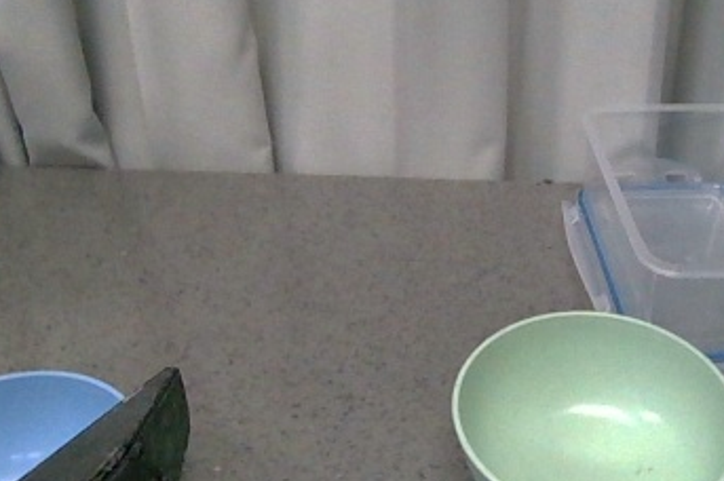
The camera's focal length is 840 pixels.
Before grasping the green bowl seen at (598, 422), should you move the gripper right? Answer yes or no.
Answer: Yes
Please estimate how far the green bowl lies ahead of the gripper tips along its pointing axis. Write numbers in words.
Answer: Twenty-five centimetres
